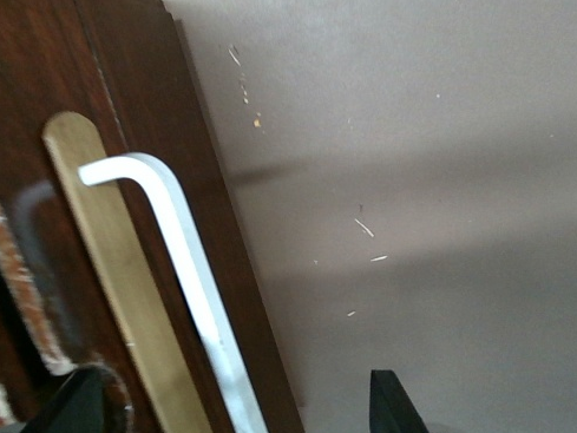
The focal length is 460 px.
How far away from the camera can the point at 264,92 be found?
300 mm

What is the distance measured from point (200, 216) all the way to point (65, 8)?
0.415 ft

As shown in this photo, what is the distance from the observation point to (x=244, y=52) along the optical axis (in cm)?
29.6

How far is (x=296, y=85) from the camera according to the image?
29.5cm

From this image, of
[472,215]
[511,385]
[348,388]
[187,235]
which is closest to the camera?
[187,235]

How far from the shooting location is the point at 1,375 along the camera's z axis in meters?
0.133

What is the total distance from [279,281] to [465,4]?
0.705ft

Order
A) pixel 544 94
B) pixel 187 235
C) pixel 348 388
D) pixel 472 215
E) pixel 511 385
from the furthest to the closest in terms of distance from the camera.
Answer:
pixel 348 388 > pixel 511 385 > pixel 472 215 > pixel 544 94 > pixel 187 235

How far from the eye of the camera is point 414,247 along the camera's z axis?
1.020 ft

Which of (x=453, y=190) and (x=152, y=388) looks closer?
(x=152, y=388)

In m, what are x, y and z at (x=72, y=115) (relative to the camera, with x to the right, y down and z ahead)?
(-0.083, -0.039, 0.169)

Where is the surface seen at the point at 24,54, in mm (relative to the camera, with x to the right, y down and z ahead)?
(-93, -57, 155)

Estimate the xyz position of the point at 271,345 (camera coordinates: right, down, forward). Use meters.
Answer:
(-0.012, 0.095, 0.338)

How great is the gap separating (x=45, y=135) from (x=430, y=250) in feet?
0.794

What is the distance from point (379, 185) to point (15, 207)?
221 millimetres

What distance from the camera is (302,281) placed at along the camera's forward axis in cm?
33.5

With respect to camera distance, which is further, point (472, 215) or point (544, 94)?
point (472, 215)

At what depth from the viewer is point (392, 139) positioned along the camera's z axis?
29.4 cm

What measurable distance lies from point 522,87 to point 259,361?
0.768 ft

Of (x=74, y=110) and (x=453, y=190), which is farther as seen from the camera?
(x=453, y=190)

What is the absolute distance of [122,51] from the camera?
0.221 meters

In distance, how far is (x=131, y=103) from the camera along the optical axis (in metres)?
0.219

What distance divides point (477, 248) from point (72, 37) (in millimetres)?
261
